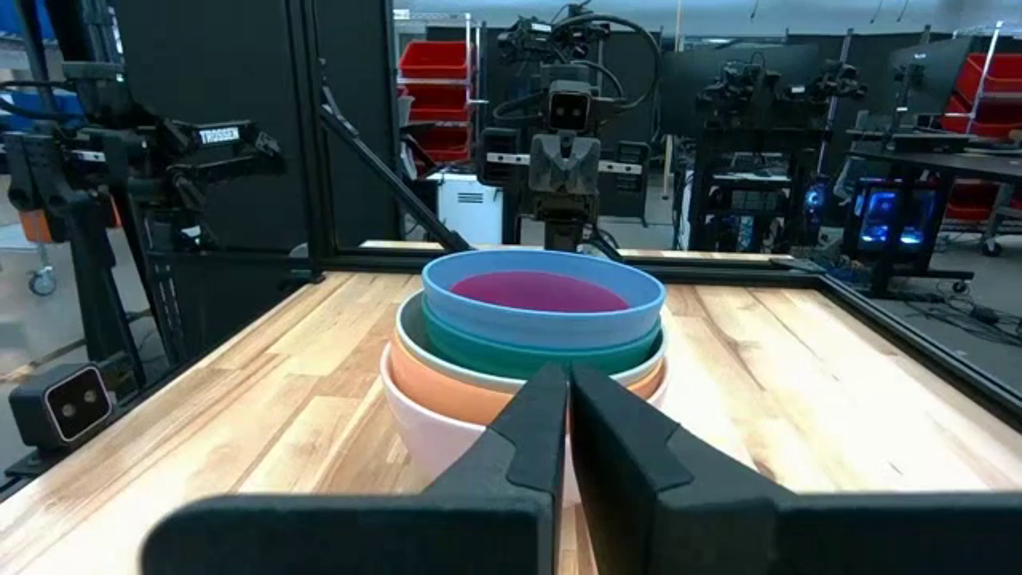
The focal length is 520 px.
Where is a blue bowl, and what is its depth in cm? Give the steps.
Position in the image: (527, 328)
Edges: (426, 294), (662, 305)
Apparent span = √((662 - 426)² + (305 - 294)²) = 236 px
Real span ≈ 13.1 cm
Distance = focal length · real span / apparent span = 520 · 13.1 / 236 = 28.9 cm
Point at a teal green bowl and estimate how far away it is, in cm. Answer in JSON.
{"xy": [484, 356], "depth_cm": 26.8}
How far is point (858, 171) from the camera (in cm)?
352.3
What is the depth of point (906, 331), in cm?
56.8
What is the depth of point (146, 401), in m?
0.439
